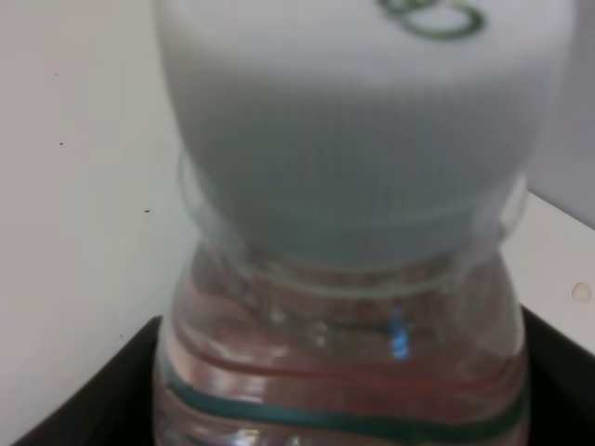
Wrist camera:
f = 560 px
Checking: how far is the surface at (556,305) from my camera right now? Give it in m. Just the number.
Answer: 0.244
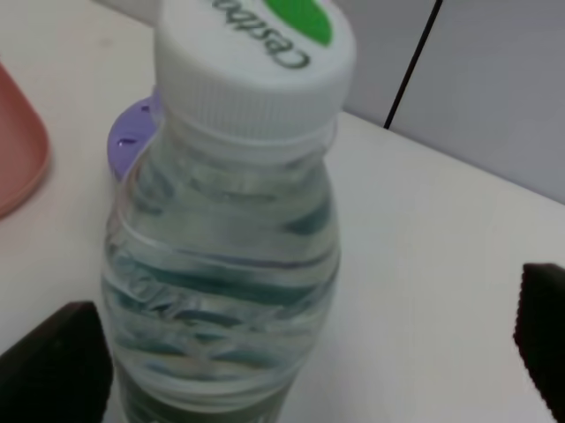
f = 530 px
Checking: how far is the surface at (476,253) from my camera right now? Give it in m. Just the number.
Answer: 0.311
